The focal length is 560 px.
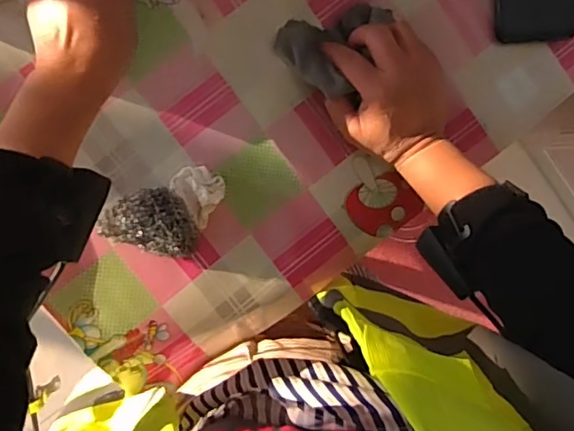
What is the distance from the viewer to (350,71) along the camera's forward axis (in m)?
0.468

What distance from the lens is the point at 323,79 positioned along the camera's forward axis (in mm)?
480

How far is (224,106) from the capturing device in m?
0.503

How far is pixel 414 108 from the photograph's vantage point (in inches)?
18.70

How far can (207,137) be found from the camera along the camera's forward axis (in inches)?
19.71

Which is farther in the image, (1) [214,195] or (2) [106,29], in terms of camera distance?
(1) [214,195]

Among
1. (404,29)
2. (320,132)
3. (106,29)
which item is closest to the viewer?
(106,29)

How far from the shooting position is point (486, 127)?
537 millimetres

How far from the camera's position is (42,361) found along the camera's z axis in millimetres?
857

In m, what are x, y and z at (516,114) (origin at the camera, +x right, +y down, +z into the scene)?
(0.223, -0.098, 0.540)

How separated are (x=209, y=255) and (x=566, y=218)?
3.432 ft

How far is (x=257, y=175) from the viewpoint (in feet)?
1.668

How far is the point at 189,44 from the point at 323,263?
23.7 cm

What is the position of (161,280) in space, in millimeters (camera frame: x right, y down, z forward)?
(-112, 58, 495)

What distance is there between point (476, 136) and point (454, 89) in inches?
1.99

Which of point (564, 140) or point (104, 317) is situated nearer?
point (104, 317)

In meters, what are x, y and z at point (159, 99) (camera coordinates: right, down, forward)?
(-0.114, -0.103, 0.496)

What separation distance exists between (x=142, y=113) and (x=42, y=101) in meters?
0.132

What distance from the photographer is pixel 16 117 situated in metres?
0.362

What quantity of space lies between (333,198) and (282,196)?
1.93 inches

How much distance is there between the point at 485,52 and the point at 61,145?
15.38 inches

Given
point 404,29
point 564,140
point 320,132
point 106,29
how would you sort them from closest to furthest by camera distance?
point 106,29
point 404,29
point 320,132
point 564,140

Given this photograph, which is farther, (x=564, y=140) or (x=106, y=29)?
(x=564, y=140)
